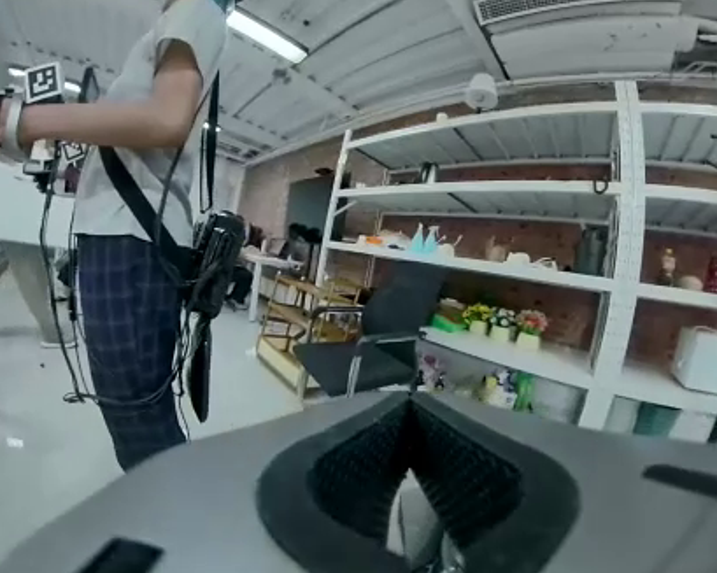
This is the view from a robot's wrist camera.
> What's the depth to the surface at (x=360, y=53)? Answer in metres. Roughly is fine. Tell me briefly.
About 2.1 metres from the camera.
> Tell me the distance between the surface at (x=360, y=53) and the surface at (x=628, y=412). Answer in metres. Roughly is fine. Tell me briefly.
Around 3.5 metres.
> What's farther from the viewpoint: the surface at (x=277, y=204) or the surface at (x=598, y=197)? Tell me briefly.
It would be the surface at (x=277, y=204).
> Compute the depth of the surface at (x=628, y=412) in camera coordinates. Answer in metres. Roughly is fine. Tell me briefly.
The depth is 0.8 metres.
> Find the distance between the surface at (x=488, y=389) and the camera. Answer in metres. Roughly is fine. Tell me briefly.
Somewhere near 1.4 metres.
> Range to the surface at (x=496, y=184)? Answer in metres. Roughly is fine. Tell me briefly.
I'd estimate 1.2 metres.
> From where this photo was taken, how far away is the surface at (x=525, y=335)? Answer in metres. Roughly is fine. Tell me briefly.
Approximately 1.3 metres.
